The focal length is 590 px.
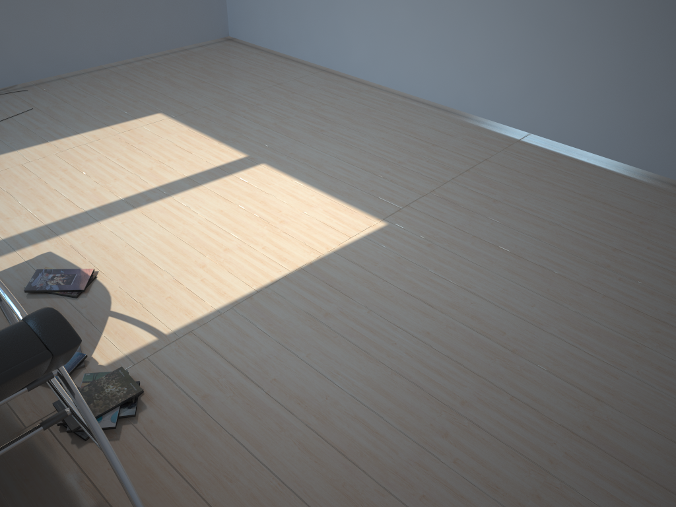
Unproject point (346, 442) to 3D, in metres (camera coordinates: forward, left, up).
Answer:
(2.38, -0.03, -0.77)

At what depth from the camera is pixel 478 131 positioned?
5.01 m

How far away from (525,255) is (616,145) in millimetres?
1610

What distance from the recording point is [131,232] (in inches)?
142

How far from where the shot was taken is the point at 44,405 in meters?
2.51

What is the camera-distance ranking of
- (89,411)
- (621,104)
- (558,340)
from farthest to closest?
1. (621,104)
2. (558,340)
3. (89,411)

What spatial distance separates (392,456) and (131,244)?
6.75 ft

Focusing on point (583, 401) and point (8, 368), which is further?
point (583, 401)

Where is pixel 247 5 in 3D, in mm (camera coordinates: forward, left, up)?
(6664, 1026, 2822)

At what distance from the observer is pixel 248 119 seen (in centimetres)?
512

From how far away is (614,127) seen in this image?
441 centimetres

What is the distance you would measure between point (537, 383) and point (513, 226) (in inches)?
53.3

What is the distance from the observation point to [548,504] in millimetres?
2178

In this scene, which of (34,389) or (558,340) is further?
(558,340)

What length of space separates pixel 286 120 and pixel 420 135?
1172 millimetres

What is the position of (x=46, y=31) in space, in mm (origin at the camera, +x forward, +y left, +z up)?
(5576, 2776, 2116)

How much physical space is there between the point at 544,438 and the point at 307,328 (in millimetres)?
1197

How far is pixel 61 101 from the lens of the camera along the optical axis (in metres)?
5.35

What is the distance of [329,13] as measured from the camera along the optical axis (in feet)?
19.3

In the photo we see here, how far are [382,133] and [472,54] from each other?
103cm

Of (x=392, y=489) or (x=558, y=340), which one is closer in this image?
(x=392, y=489)

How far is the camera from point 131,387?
8.25ft

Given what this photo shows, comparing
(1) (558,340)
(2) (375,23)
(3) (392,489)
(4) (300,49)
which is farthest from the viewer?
(4) (300,49)
